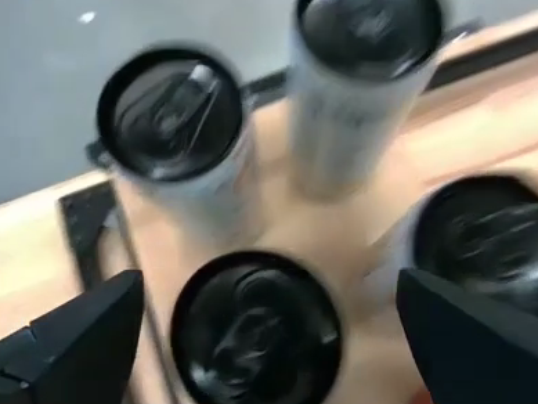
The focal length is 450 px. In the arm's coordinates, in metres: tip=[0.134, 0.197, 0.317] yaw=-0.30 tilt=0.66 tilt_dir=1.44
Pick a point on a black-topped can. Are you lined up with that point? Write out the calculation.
Black-topped can: at (256, 325)
Going straight down, the gripper lands at: (279, 302)
Error right in the image ≈ -0.006 m
Error up in the image ≈ -0.006 m
Image right, in the arm's axes = (cos(yaw), sin(yaw)) = (cos(-0.30), sin(-0.30)) = (0.955, -0.296)
Image up, in the arm's axes = (-sin(yaw), cos(yaw)) = (0.296, 0.955)
Move = error right * image right + error up * image up = -0.006 * (0.955, -0.296) + (-0.006) * (0.296, 0.955) = (-0.008, -0.004) m
Target = tip + move = (0.134, 0.197) + (-0.008, -0.004) = (0.126, 0.193) m
Length of the move = sqrt((-0.008)^2 + (-0.004)^2) = 0.009 m
Lined up (within 0.02 m)? 0.009 < 0.02, so yes
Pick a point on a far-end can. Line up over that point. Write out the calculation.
Far-end can: at (177, 140)
Going straight down, the gripper lands at: (279, 302)
Error right in the image ≈ -0.033 m
Error up in the image ≈ 0.056 m
Image right, in the arm's axes = (cos(yaw), sin(yaw)) = (cos(-0.30), sin(-0.30)) = (0.955, -0.296)
Image up, in the arm's axes = (-sin(yaw), cos(yaw)) = (0.296, 0.955)
Move = error right * image right + error up * image up = -0.033 * (0.955, -0.296) + 0.056 * (0.296, 0.955) = (-0.015, 0.063) m
Target = tip + move = (0.134, 0.197) + (-0.015, 0.063) = (0.119, 0.260) m
Length of the move = sqrt((-0.015)^2 + 0.063^2) = 0.065 m
Lined up already (within 0.02 m)? 0.065 >= 0.02, so no
